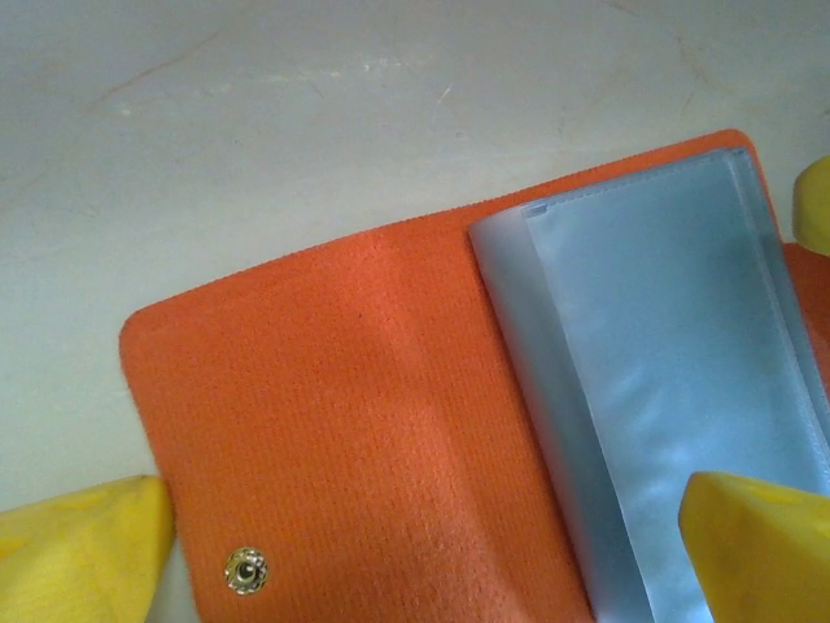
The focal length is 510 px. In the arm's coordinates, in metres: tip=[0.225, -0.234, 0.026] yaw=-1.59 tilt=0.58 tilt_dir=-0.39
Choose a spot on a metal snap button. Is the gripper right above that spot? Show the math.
Metal snap button: pixel (245, 570)
Spot straight below the gripper: (415, 490)
Error right in the picture ≈ -0.032 m
Error up in the picture ≈ -0.013 m
Picture right, in the arm's axes = (cos(yaw), sin(yaw)) = (cos(-1.59), sin(-1.59)) = (-0.019, -1.000)
Picture up, in the arm's axes = (-sin(yaw), cos(yaw)) = (1.000, -0.019)
Move = error right × picture right + error up × picture up = -0.032 × (-0.019, -1.000) + (-0.013) × (1.000, -0.019) = (-0.012, 0.032) m
Target = tip + move = (0.225, -0.234) + (-0.012, 0.032) = (0.213, -0.202) m
Distance to move = √((-0.012)² + 0.032²) = 0.034 m
Lined up (within 0.02 m)? 0.034 ≥ 0.02, so no
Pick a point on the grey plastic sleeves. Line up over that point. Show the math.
Grey plastic sleeves: pixel (662, 377)
Spot straight below the gripper: (415, 490)
Error right in the picture ≈ 0.049 m
Error up in the picture ≈ 0.022 m
Picture right, in the arm's axes = (cos(yaw), sin(yaw)) = (cos(-1.59), sin(-1.59)) = (-0.019, -1.000)
Picture up, in the arm's axes = (-sin(yaw), cos(yaw)) = (1.000, -0.019)
Move = error right × picture right + error up × picture up = 0.049 × (-0.019, -1.000) + 0.022 × (1.000, -0.019) = (0.021, -0.049) m
Target = tip + move = (0.225, -0.234) + (0.021, -0.049) = (0.246, -0.283) m
Distance to move = √(0.021² + (-0.049)²) = 0.053 m
Lined up before moving (within 0.02 m)? 0.053 ≥ 0.02, so no
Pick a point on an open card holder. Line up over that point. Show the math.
Open card holder: pixel (350, 415)
Spot straight below the gripper: (415, 490)
Error right in the picture ≈ -0.012 m
Error up in the picture ≈ 0.016 m
Picture right, in the arm's axes = (cos(yaw), sin(yaw)) = (cos(-1.59), sin(-1.59)) = (-0.019, -1.000)
Picture up, in the arm's axes = (-sin(yaw), cos(yaw)) = (1.000, -0.019)
Move = error right × picture right + error up × picture up = -0.012 × (-0.019, -1.000) + 0.016 × (1.000, -0.019) = (0.016, 0.012) m
Target = tip + move = (0.225, -0.234) + (0.016, 0.012) = (0.241, -0.222) m
Distance to move = √(0.016² + 0.012²) = 0.02000 m
Lined up before moving (within 0.02 m)? 0.02000 ≥ 0.02, so no
